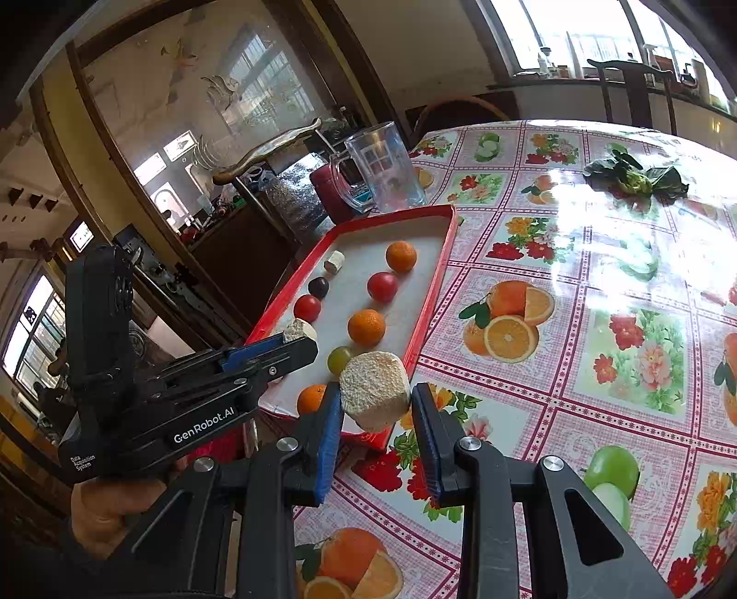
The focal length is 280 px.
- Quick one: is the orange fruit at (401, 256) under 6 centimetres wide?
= Yep
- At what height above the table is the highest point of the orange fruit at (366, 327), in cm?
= 2.9
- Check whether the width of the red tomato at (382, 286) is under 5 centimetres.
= Yep
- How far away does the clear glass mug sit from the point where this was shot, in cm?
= 34.9
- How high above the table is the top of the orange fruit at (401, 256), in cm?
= 3.2
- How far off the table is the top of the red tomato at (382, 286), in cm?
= 2.7
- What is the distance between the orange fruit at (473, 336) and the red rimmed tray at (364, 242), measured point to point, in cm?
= 24.3
